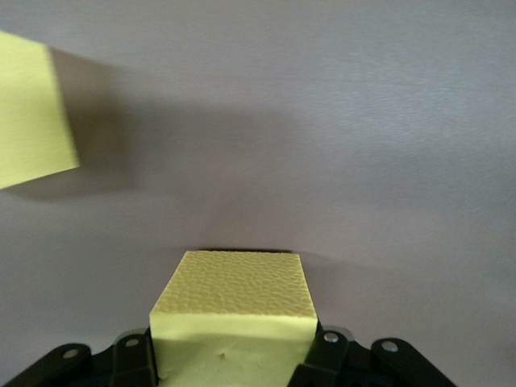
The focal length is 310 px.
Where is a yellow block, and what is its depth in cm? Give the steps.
Pixel: (234, 318)
Opposite edges: (150, 318), (317, 318)
Size in pixels = 317 - 150 = 167 px
Real size ≈ 5.7 cm
Depth = focal length * real size / size in pixels = 310 * 5.7 / 167 = 10.6 cm
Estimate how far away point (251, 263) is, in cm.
14.8
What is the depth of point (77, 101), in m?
0.153
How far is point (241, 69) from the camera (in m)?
0.148
